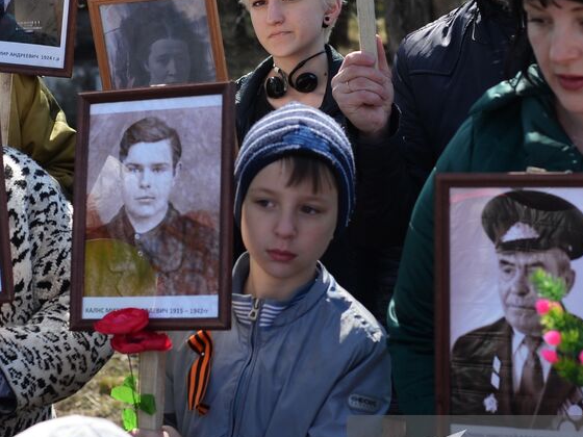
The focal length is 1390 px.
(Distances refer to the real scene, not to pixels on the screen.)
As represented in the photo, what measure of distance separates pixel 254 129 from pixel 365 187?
0.48m

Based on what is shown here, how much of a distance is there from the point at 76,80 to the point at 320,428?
10532 millimetres

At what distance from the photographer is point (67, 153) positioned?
388 centimetres

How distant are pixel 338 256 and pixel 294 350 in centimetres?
70

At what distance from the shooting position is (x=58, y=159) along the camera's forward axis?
3.87 meters

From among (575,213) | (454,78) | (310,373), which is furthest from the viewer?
(454,78)

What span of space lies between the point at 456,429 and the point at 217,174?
661 millimetres

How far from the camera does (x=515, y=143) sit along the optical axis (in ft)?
7.98

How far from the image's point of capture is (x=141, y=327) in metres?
2.54

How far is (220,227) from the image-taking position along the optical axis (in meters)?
2.57

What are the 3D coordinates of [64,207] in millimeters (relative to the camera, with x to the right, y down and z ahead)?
(-487, -24, 2981)

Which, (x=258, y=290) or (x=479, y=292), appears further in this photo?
(x=258, y=290)

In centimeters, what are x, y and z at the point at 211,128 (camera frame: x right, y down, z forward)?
(-15, -17, 261)

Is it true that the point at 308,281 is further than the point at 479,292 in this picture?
Yes

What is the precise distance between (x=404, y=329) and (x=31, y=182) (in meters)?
0.93

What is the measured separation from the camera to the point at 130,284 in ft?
8.56

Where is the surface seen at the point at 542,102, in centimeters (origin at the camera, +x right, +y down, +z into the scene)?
(44, -20, 240)

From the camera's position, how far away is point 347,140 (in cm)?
281

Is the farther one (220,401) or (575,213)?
(220,401)

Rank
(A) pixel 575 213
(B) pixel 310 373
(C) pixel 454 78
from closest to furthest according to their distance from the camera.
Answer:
1. (A) pixel 575 213
2. (B) pixel 310 373
3. (C) pixel 454 78

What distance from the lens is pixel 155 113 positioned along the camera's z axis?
8.63 ft

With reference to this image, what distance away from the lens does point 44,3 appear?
3561 mm

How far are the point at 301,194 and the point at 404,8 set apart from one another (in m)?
9.96
